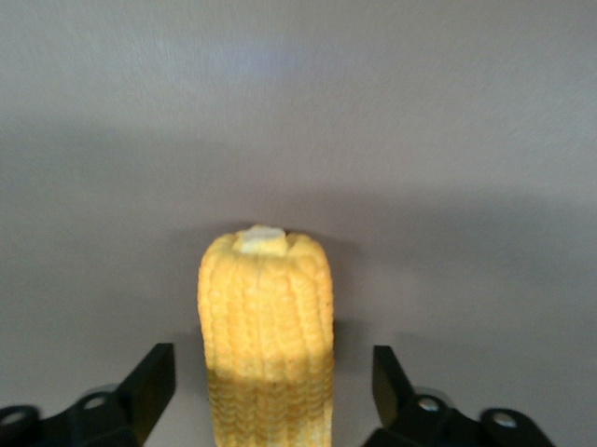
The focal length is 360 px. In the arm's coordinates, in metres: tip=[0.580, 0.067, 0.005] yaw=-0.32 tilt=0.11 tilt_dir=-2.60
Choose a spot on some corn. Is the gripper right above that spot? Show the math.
Corn: pixel (266, 326)
Where the gripper would land: (277, 356)
Error right in the picture ~ 0.003 m
Error up in the picture ~ 0.034 m
Picture right, in the arm's axes = (cos(yaw), sin(yaw)) = (cos(-0.32), sin(-0.32)) = (0.949, -0.315)
Picture up, in the arm's axes = (-sin(yaw), cos(yaw)) = (0.315, 0.949)
Move = error right * picture right + error up * picture up = 0.003 * (0.949, -0.315) + 0.034 * (0.315, 0.949) = (0.014, 0.031) m
New position = tip + move = (0.580, 0.067) + (0.014, 0.031) = (0.594, 0.098) m
Distance to move = sqrt(0.014**2 + 0.031**2) = 0.034 m
Lined up (within 0.02 m)? 0.034 >= 0.02, so no
